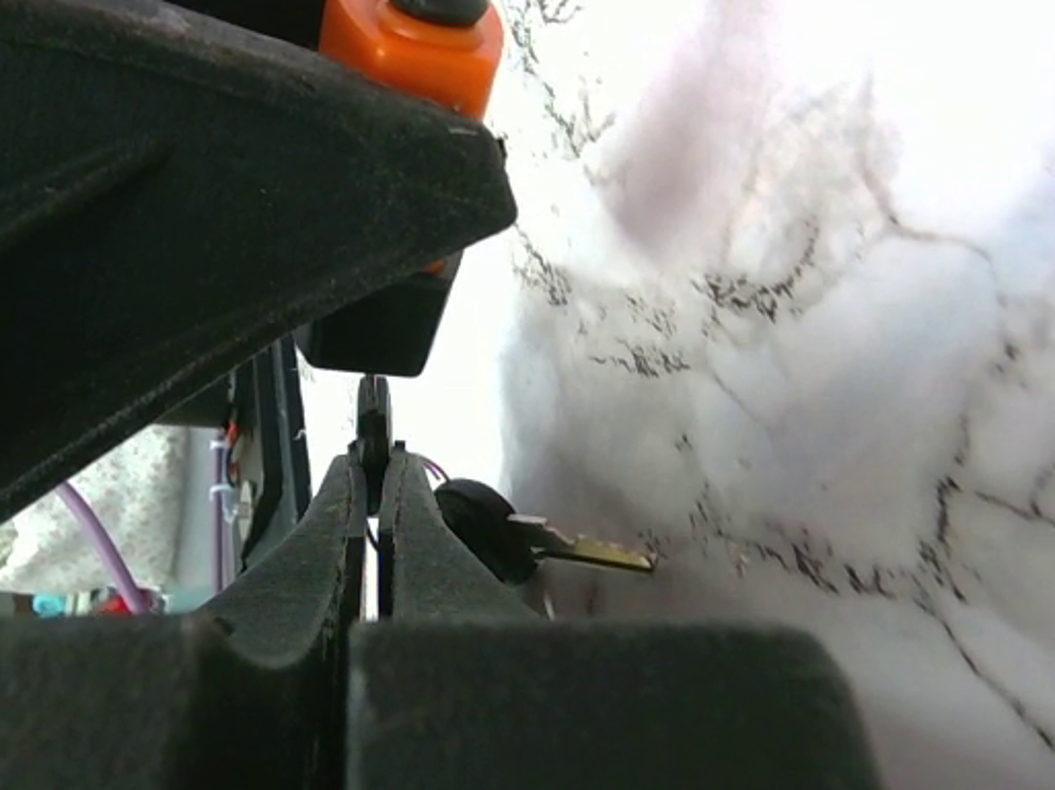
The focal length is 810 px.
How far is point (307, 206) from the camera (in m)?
0.079
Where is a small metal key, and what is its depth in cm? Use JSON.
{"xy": [508, 540], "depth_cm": 13.8}
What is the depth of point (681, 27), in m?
0.120
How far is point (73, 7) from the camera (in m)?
0.064
